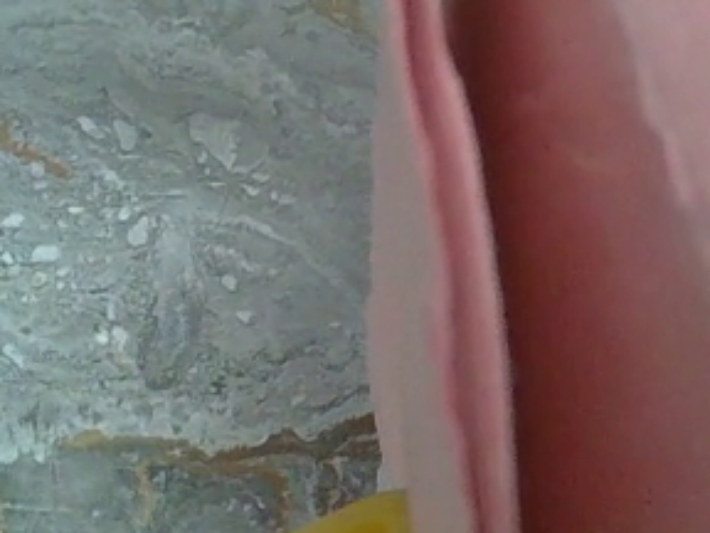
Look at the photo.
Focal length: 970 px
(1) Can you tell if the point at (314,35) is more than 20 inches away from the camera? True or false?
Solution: false
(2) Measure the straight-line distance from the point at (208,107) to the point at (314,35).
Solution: Roughly 0.9 inches in a straight line.
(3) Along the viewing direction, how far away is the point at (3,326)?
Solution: 6.6 inches.
